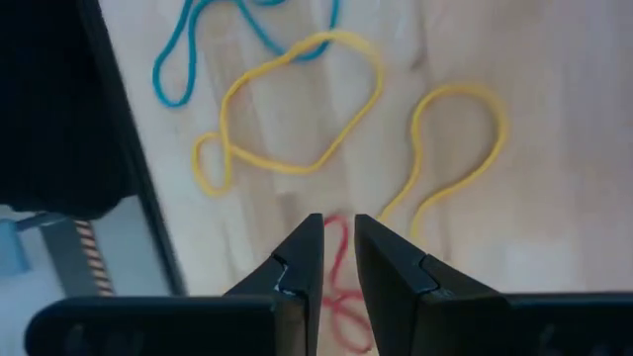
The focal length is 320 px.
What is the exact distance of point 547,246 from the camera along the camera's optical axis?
0.430 feet

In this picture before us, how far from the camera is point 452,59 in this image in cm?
13.0

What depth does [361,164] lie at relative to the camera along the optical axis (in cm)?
15.6

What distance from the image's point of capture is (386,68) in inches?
5.56

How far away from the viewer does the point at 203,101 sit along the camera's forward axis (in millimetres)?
186

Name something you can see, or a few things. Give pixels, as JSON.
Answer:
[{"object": "red band", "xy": [340, 296]}]

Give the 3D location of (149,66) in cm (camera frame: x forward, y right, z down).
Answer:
(19.7, -10.2, -6.7)

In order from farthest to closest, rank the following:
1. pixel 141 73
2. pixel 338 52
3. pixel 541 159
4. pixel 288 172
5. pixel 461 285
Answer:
pixel 141 73 > pixel 288 172 > pixel 338 52 > pixel 541 159 > pixel 461 285

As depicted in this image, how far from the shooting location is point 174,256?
0.752ft

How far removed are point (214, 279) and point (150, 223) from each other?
0.207 feet

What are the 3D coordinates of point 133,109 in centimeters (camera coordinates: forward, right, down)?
(21.1, -12.0, -4.4)

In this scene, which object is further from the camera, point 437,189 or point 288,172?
point 288,172

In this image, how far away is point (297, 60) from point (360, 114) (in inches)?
1.61

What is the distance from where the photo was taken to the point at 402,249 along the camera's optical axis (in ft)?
0.258

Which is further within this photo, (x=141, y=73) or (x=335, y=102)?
(x=141, y=73)

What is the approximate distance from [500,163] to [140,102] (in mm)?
208

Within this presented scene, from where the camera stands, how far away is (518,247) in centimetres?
13.6

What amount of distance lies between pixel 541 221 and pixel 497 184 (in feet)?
0.072
